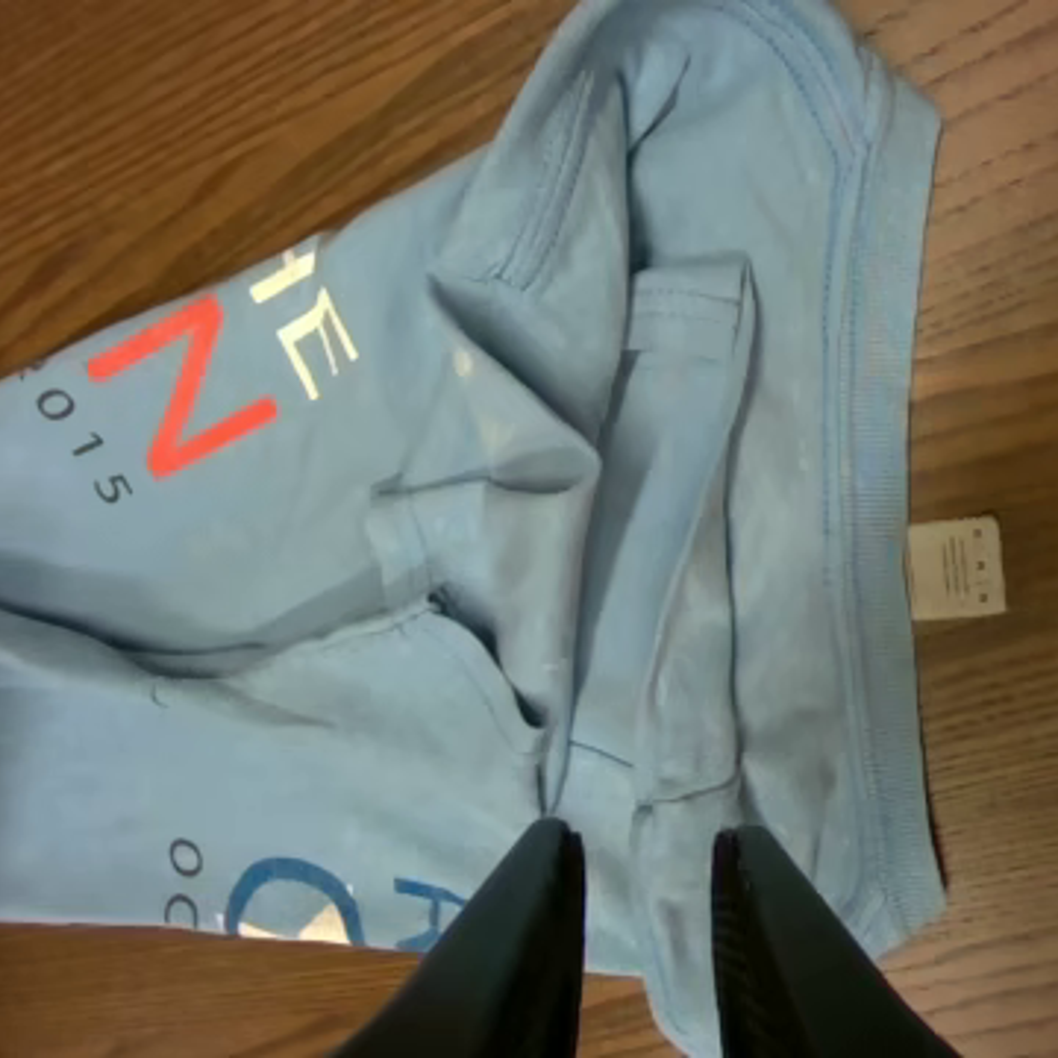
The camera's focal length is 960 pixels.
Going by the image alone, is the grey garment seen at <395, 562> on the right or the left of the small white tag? left
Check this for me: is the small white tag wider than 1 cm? Yes.
